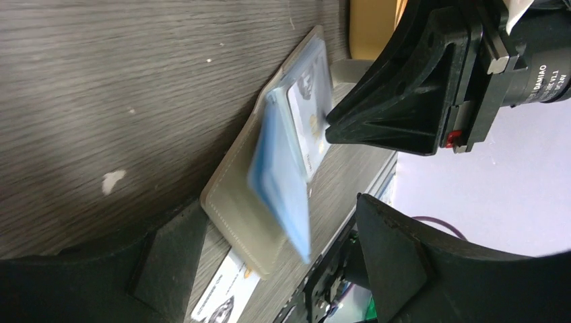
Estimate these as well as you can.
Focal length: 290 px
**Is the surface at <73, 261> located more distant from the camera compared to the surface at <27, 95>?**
no

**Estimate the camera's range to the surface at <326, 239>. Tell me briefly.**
Around 0.336 metres.

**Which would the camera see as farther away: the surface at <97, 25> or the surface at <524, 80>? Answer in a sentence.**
That's the surface at <524, 80>.

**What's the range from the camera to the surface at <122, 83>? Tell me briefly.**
About 0.105 metres.

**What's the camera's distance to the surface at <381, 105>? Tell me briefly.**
Somewhere near 0.182 metres.

